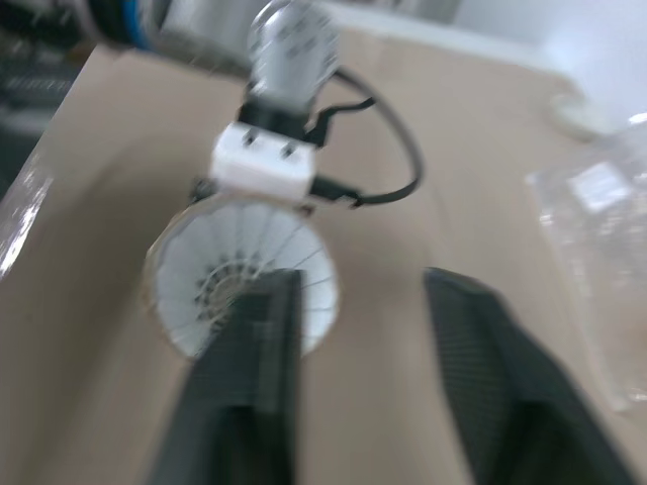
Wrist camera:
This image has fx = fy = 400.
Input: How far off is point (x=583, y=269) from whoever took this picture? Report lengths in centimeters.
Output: Approximately 39.8 centimetres
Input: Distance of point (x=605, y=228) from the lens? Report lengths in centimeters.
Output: Approximately 40.5 centimetres
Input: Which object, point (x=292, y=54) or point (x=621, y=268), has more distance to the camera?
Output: Point (x=621, y=268)
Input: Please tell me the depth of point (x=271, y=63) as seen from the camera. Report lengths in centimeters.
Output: Approximately 22.7 centimetres
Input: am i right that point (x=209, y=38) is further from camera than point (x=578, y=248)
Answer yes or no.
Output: No
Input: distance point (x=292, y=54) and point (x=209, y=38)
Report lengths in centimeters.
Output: Approximately 5.3 centimetres
